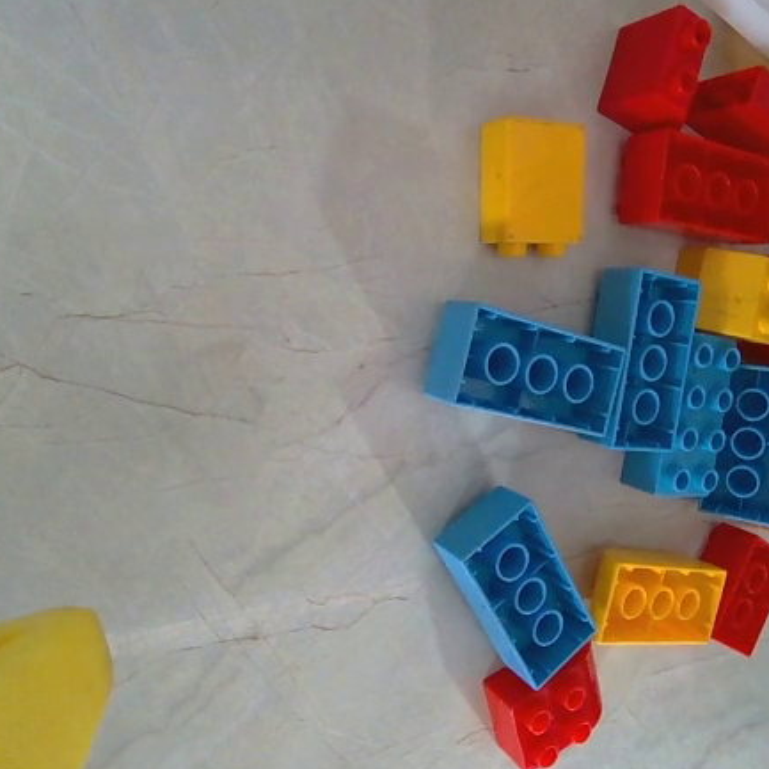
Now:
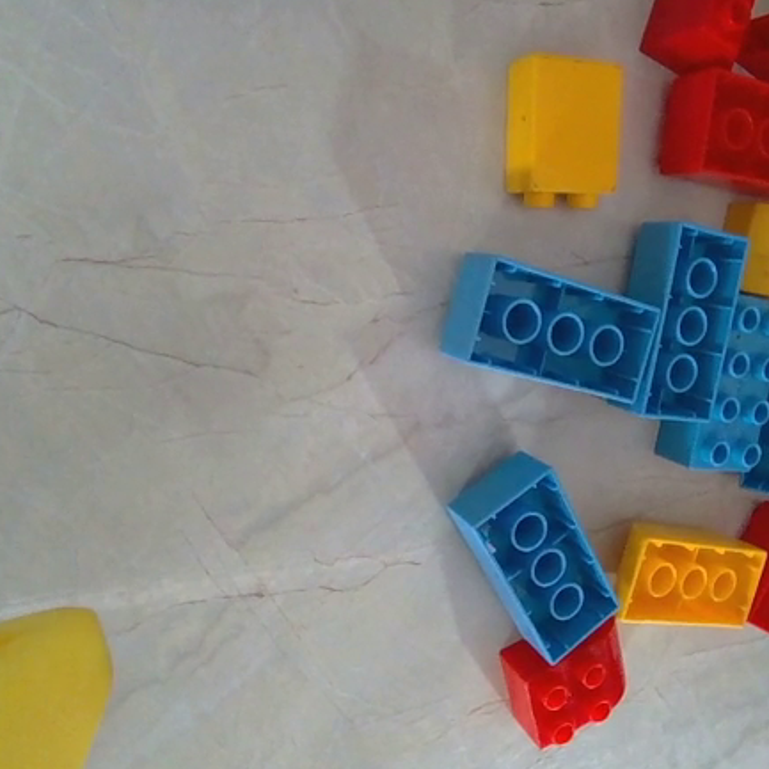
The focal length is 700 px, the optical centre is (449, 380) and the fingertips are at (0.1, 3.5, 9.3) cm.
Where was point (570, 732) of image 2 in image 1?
[555, 755]
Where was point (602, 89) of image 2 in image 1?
[568, 148]
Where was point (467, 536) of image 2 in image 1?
[453, 569]
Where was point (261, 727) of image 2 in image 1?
out of view
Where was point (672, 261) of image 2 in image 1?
[634, 304]
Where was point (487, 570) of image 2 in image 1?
[472, 602]
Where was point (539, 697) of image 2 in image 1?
[524, 722]
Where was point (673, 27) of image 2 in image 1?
[628, 92]
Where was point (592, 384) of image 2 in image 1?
[566, 420]
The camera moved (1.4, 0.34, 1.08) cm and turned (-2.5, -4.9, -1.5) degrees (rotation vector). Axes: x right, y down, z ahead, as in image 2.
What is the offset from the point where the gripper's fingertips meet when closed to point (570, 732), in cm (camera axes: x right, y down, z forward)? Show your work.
Match in image 1: (555, 755)
Lens distortion: small
Corrected for the turn = (555, 755) rotated by (2.5, 4.9, 1.5) degrees = (605, 726)
Parallax in x = 605 - 570 = 35 px
Pixels from centre = 605 - 449 = 156 px
Depth = (focal length * move right - pixels from centre * move ahead) / parallax = (700 * 1.4 - 156 * 1.08) / 35 = (980 - 168.48) / 35 = 811.52 / 35 = 23.2 cm
Right of the camera ~ 4.1 cm
Down from the camera ~ 11.8 cm
Offset = (right, down, depth) - fingertips = (4.1, 11.8, 23.2) - (0.1, 3.5, 9.3) = (4.0, 8.3, 13.9) cm
Between the fingers? no
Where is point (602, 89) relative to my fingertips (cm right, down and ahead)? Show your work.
Match in image 1: (568, 148)
Lens distortion: small
Corrected for the turn = (568, 148) rotated by (2.5, 4.9, 1.5) degrees = (640, 113)
Parallax in x = 640 - 602 = 38 px
Pixels from centre = 640 - 449 = 191 px
Depth = (focal length * move right - pixels from centre * move ahead) / parallax = (700 * 1.4 - 191 * 1.08) / 38 = (980 - 206.28) / 38 = 773.72 / 38 = 20.4 cm
Right of the camera = (x - centre x) * depth / focal length = (602 - 449) * 20.4 / 700 = 4.5 cm
Down from the camera = (y - centre y) * depth / focal length = (89 - 380) * 20.4 / 700 = -8.5 cm
Offset = (right, down, depth) - fingertips = (4.5, -8.5, 20.4) - (0.1, 3.5, 9.3) = (4.4, -12.0, 11.1) cm
Between the fingers? no
